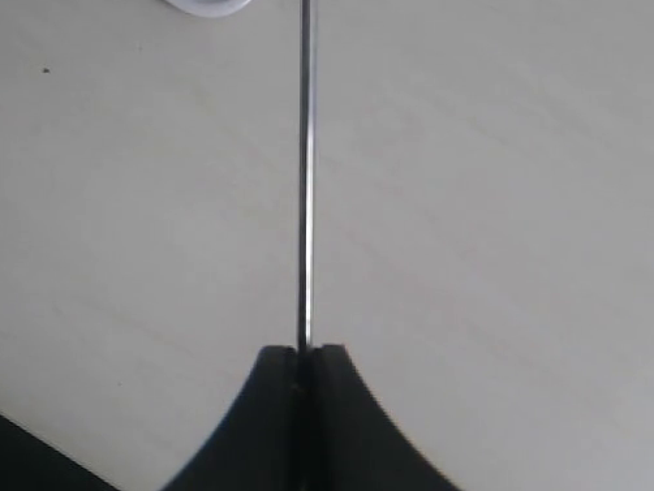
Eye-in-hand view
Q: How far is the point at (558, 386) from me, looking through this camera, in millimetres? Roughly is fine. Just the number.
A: 348
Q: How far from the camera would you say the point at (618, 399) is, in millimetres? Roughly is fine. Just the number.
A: 349
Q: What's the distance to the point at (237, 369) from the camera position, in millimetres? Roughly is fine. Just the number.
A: 343
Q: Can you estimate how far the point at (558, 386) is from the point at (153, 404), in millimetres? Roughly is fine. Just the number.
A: 213
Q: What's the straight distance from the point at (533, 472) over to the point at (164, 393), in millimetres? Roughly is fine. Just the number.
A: 197
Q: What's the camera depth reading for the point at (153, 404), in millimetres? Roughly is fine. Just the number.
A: 342
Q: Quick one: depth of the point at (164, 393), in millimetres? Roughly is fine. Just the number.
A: 342
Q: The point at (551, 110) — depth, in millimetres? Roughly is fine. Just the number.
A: 345
